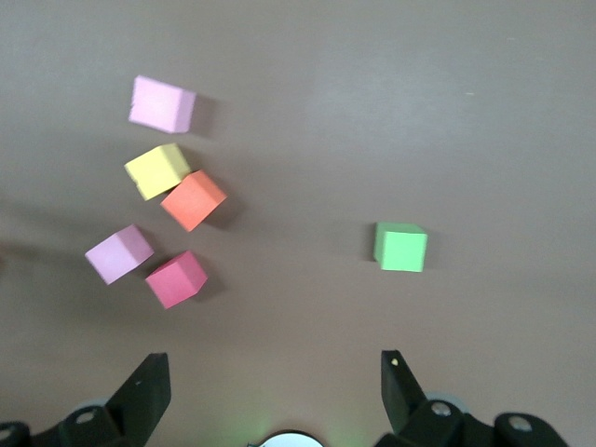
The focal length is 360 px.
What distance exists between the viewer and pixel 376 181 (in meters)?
0.562

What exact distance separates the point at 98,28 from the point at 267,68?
0.254m

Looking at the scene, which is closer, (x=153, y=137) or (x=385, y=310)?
(x=153, y=137)

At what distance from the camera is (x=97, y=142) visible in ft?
1.850

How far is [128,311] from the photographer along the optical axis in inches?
25.23

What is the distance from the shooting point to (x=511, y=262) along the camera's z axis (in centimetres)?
58.8

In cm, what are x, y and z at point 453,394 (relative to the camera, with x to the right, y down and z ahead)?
(28.2, 31.3, 65.9)

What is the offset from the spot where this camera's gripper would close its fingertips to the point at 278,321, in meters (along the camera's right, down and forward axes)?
(-0.027, 0.110, 0.470)

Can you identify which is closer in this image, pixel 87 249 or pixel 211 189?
pixel 211 189

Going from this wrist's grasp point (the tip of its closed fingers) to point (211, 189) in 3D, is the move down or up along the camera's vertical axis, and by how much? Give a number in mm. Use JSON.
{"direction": "up", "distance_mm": 113}

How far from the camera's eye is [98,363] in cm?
67.2

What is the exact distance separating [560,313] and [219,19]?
720 millimetres

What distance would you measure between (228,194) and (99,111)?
0.234 m

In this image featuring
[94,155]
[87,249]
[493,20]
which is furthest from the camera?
[87,249]

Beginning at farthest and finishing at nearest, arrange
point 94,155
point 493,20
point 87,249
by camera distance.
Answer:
point 87,249, point 94,155, point 493,20

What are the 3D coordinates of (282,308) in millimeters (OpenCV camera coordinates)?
(-31, 146, 626)

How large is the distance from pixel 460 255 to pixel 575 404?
373mm

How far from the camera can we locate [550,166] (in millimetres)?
545

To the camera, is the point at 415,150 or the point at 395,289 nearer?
the point at 415,150

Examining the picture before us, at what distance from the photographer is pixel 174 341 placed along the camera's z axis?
0.653 metres

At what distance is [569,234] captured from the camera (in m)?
0.571

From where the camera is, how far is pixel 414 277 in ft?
1.974

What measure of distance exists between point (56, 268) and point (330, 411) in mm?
559

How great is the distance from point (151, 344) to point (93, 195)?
28.4 cm

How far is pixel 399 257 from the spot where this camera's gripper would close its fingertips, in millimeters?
402

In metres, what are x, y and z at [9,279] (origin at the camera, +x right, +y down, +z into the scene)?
(-0.515, 0.097, 0.633)

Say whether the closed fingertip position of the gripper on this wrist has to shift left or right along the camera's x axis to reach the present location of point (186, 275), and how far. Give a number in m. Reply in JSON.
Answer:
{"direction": "left", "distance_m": 0.165}
